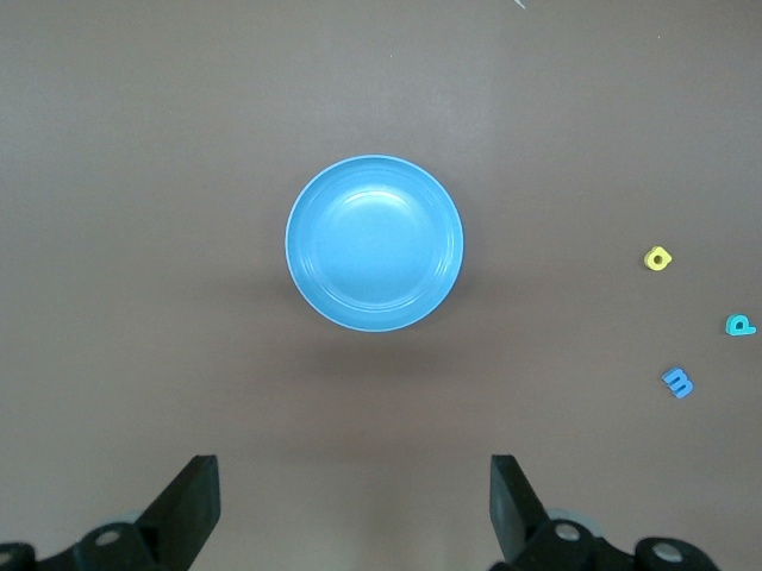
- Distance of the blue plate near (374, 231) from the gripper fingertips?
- Distance is 38.6cm.
